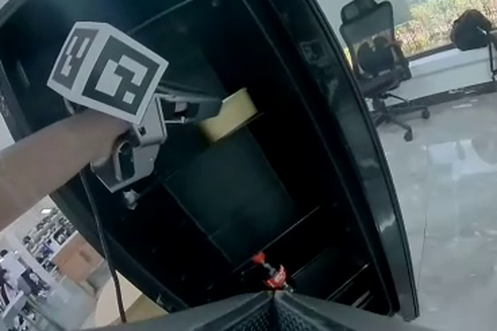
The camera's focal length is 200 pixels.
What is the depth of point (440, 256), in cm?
58.7
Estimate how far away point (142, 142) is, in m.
0.192
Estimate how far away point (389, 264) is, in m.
0.367
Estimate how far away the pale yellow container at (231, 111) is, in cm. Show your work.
True size ≈ 9.9 cm
Opposite edges: (204, 134), (252, 99)
Size in pixels = √((252 - 204)² + (134 - 99)²) = 59 px
Distance = focal length · true size / size in pixels = 200 · 9.9 / 59 = 33.6 cm
